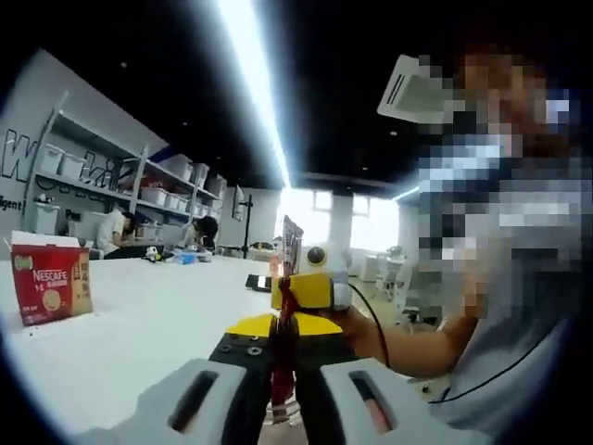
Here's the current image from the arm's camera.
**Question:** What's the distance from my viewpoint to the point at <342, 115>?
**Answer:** Along the camera's viewing axis, the point at <342, 115> is 222 cm out.

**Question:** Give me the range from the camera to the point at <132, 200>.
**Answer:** The point at <132, 200> sits 178 cm from the camera.

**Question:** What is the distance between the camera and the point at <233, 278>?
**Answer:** Seen from the camera, the point at <233, 278> lies at a depth of 103 cm.

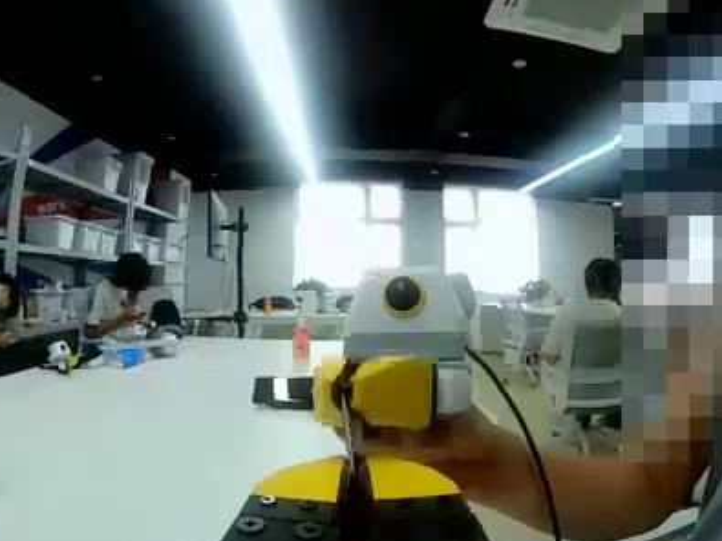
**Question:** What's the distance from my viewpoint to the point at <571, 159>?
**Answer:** Along the camera's viewing axis, the point at <571, 159> is 408 cm out.

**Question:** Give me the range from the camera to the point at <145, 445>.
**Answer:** The point at <145, 445> sits 56 cm from the camera.

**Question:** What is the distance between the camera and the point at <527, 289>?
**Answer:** Seen from the camera, the point at <527, 289> lies at a depth of 459 cm.

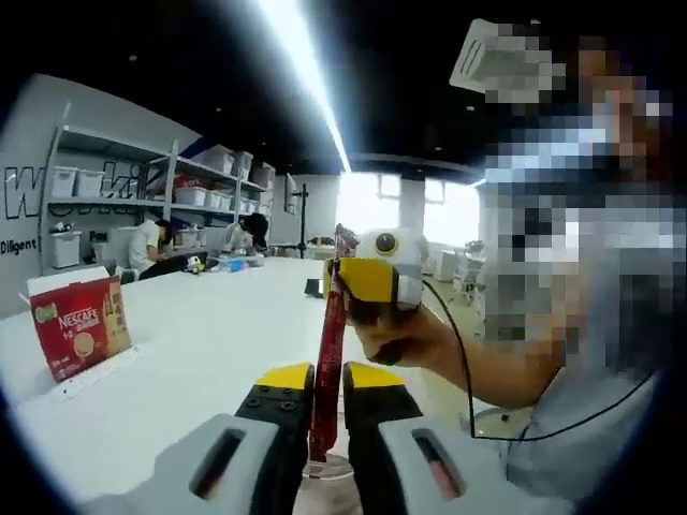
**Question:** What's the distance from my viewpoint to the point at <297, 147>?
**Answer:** Along the camera's viewing axis, the point at <297, 147> is 393 cm out.

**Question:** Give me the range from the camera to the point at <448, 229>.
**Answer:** The point at <448, 229> sits 472 cm from the camera.

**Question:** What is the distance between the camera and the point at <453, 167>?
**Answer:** Seen from the camera, the point at <453, 167> lies at a depth of 397 cm.

